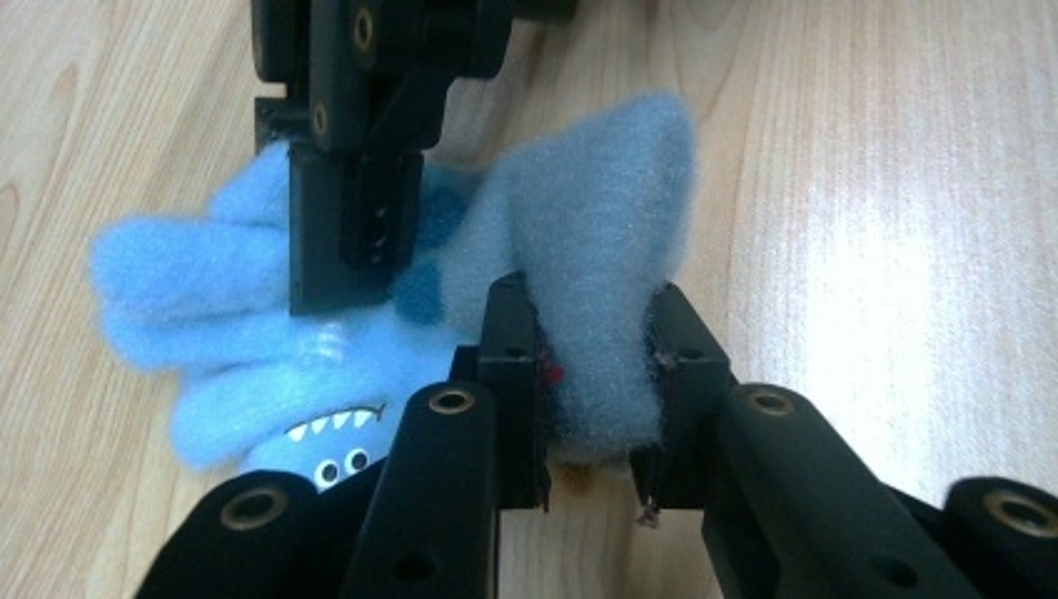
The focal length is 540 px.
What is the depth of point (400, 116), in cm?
7.7
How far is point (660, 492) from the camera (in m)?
0.080
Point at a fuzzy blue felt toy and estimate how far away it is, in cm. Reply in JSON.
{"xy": [570, 215], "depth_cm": 9.2}
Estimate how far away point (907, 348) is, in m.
0.110
